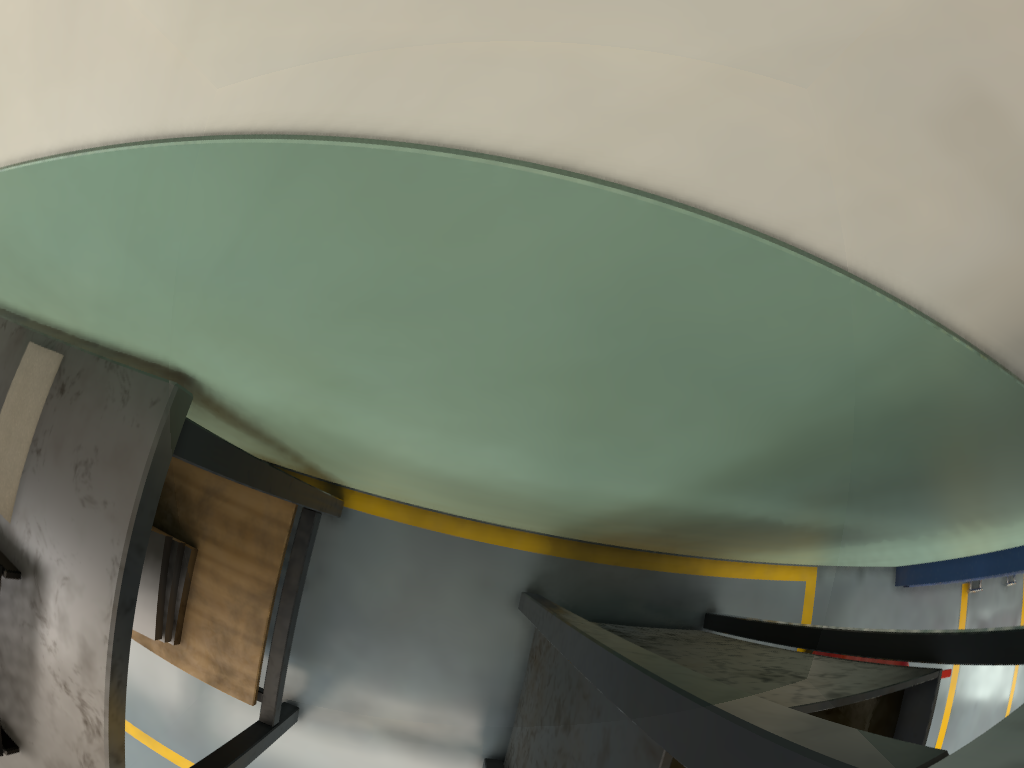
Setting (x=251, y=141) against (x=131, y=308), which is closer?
(x=251, y=141)

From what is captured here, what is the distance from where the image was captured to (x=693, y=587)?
109.1 cm

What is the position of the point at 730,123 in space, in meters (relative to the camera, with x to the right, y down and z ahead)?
(0.050, -0.060, 0.079)

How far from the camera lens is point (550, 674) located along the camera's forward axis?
741mm

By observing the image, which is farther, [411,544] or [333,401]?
[411,544]

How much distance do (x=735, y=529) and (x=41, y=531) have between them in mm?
941

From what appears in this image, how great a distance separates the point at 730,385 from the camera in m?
0.18

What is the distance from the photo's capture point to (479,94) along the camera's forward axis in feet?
0.29

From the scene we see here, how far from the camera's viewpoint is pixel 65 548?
27.7 centimetres

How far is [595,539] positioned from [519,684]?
44.7 cm

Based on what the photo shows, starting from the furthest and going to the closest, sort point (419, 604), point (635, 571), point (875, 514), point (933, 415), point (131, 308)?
point (635, 571), point (419, 604), point (875, 514), point (131, 308), point (933, 415)

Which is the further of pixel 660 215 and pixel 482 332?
pixel 482 332

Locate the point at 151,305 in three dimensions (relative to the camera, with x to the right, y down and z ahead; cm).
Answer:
(-25.9, -5.6, 23.5)

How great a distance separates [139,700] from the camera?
74.3 cm

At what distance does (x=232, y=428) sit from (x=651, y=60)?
0.83 meters

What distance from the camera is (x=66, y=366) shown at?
0.35 metres

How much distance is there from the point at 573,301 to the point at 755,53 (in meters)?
0.10

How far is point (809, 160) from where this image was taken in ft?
0.26

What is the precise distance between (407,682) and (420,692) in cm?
4.3

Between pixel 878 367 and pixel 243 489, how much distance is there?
112.2 cm

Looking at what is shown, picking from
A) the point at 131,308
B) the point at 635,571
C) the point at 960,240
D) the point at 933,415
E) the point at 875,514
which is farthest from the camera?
the point at 635,571

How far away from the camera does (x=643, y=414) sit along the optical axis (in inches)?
9.32

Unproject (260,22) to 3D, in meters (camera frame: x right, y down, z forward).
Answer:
(-0.062, -0.089, 0.069)
